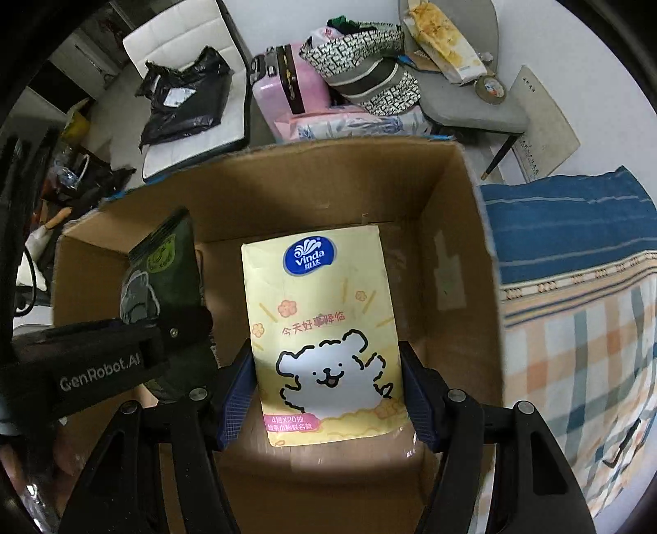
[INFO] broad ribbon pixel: no broad ribbon in view
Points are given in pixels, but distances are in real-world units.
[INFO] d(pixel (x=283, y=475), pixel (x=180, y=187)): 25.0 centimetres
